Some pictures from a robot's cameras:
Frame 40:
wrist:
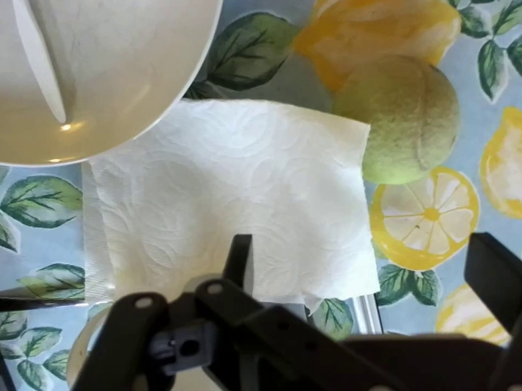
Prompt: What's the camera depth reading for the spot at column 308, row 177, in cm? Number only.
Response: 23.8

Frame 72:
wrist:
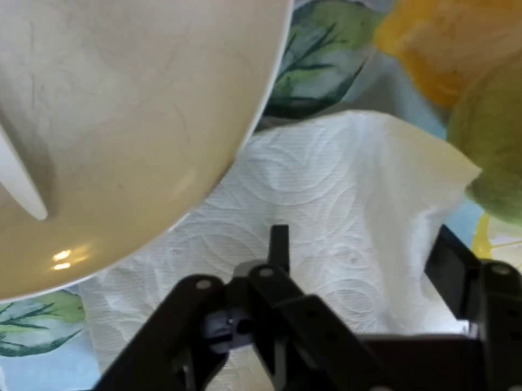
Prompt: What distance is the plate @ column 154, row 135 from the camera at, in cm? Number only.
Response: 14.2

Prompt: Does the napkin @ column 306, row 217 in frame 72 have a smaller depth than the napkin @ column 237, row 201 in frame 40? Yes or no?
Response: Yes

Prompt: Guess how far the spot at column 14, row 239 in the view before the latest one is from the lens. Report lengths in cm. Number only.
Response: 28.2

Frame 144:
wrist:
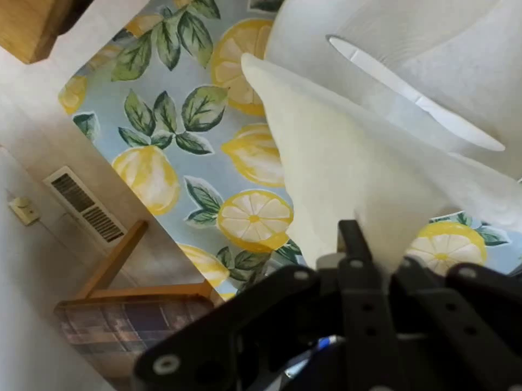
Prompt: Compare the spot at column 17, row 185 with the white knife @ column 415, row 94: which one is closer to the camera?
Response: white knife @ column 415, row 94

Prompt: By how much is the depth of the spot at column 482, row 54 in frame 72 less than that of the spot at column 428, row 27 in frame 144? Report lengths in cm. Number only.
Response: 11.7

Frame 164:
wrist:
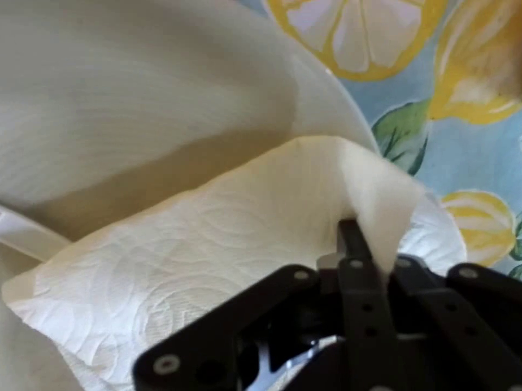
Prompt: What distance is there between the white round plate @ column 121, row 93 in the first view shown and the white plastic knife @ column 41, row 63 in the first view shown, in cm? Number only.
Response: 4.7

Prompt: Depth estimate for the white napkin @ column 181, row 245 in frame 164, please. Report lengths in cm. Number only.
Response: 16.1

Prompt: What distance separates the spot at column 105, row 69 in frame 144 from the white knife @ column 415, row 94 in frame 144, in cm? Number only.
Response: 25.8

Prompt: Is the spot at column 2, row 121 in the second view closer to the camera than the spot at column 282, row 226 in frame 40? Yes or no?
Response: Yes

